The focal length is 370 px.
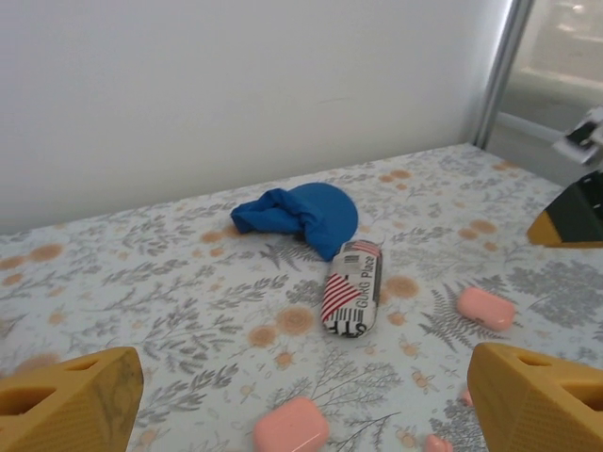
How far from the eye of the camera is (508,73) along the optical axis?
81.2 centimetres

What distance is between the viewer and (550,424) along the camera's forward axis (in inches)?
2.63

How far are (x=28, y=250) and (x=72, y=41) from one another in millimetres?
291

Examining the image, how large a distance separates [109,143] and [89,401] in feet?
1.936

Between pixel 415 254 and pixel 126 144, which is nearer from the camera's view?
pixel 415 254

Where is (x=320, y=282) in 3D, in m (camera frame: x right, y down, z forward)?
(0.030, 0.072, 0.474)

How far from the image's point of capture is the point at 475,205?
0.643m

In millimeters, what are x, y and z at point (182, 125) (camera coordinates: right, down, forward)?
(-191, -167, 613)

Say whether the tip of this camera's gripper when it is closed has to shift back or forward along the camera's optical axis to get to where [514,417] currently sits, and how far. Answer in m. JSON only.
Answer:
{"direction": "back", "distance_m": 0.017}

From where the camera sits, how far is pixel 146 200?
25.62 inches

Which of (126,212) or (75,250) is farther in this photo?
(126,212)

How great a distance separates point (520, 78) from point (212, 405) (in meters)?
0.915

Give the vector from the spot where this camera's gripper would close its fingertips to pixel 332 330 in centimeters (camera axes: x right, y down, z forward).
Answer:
(3.4, 7.4, 29.7)

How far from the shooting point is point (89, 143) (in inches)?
22.28

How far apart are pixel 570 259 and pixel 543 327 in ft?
0.544

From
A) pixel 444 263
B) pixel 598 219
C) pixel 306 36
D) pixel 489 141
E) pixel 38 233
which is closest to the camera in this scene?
pixel 598 219

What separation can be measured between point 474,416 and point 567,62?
761 millimetres

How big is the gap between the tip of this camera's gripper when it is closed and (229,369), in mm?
302

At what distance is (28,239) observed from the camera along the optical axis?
531 mm

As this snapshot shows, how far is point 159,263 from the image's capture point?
0.497m

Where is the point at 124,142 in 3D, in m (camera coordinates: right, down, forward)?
(-0.275, -0.133, 0.587)

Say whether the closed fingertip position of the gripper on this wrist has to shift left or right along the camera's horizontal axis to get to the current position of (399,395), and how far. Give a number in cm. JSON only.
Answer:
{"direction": "right", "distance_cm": 9.4}

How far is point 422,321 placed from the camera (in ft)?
1.393

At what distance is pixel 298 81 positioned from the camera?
0.661 m

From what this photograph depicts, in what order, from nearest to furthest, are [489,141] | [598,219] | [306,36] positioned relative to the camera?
[598,219], [306,36], [489,141]

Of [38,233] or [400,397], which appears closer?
[400,397]

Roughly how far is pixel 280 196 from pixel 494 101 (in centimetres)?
61.8
